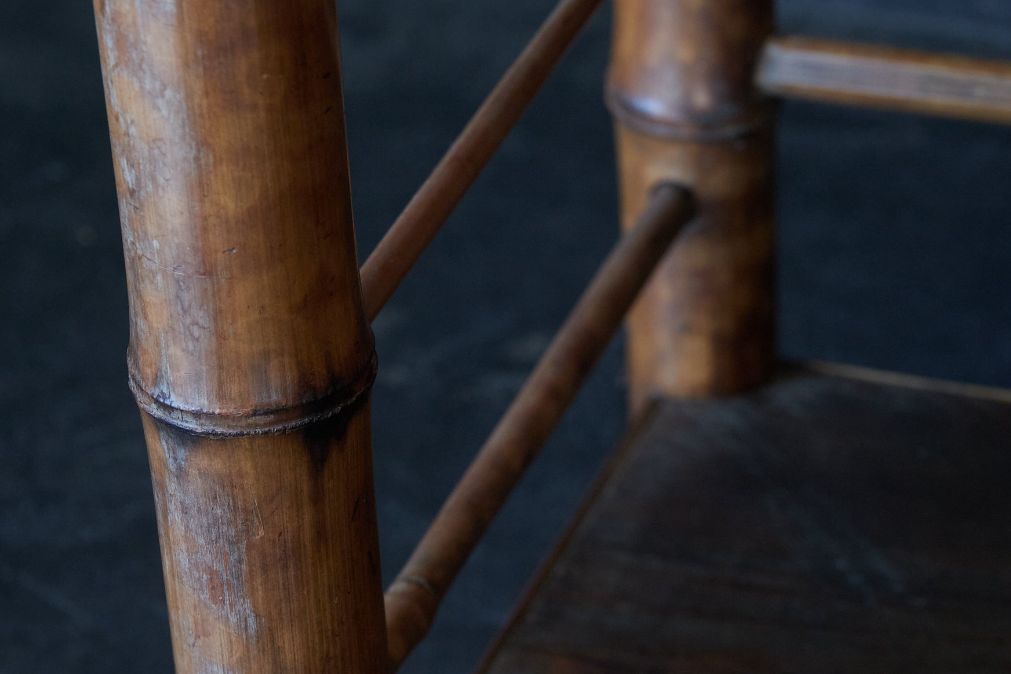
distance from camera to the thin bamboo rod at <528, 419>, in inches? 21.1 in
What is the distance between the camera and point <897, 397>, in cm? 63.9 cm
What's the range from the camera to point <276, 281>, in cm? 39.0 cm
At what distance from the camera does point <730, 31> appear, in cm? 59.8 cm
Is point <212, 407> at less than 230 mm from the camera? No
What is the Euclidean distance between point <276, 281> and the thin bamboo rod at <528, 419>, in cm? 15.1 cm
